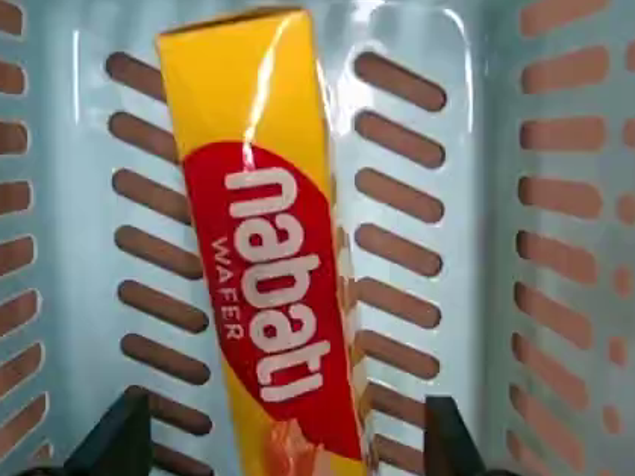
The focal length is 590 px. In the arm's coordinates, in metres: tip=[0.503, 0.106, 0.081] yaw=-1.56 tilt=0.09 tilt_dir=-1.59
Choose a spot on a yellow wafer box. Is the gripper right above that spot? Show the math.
Yellow wafer box: pixel (275, 291)
Where the gripper would land: (289, 414)
Error right in the image ≈ -0.003 m
Error up in the image ≈ 0.037 m
Image right, in the arm's axes = (cos(yaw), sin(yaw)) = (cos(-1.56), sin(-1.56)) = (0.011, -1.000)
Image up, in the arm's axes = (-sin(yaw), cos(yaw)) = (1.000, 0.011)
Move = error right × image right + error up × image up = -0.003 × (0.011, -1.000) + 0.037 × (1.000, 0.011) = (0.037, 0.003) m
New position = tip + move = (0.503, 0.106) + (0.037, 0.003) = (0.540, 0.109) m
Distance to move = √(0.037² + 0.003²) = 0.037 m
Lined up (within 0.02 m)? 0.037 ≥ 0.02, so no
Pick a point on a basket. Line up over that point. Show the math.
Basket: pixel (440, 20)
Where the gripper would land: (289, 414)
Error right in the image ≈ 0.060 m
Error up in the image ≈ 0.117 m
Image right, in the arm's axes = (cos(yaw), sin(yaw)) = (cos(-1.56), sin(-1.56)) = (0.011, -1.000)
Image up, in the arm's axes = (-sin(yaw), cos(yaw)) = (1.000, 0.011)
Move = error right × image right + error up × image up = 0.060 × (0.011, -1.000) + 0.117 × (1.000, 0.011) = (0.118, -0.059) m
New position = tip + move = (0.503, 0.106) + (0.118, -0.059) = (0.621, 0.047) m
Distance to move = √(0.118² + (-0.059)²) = 0.132 m
Lined up already (within 0.02 m)? 0.132 ≥ 0.02, so no
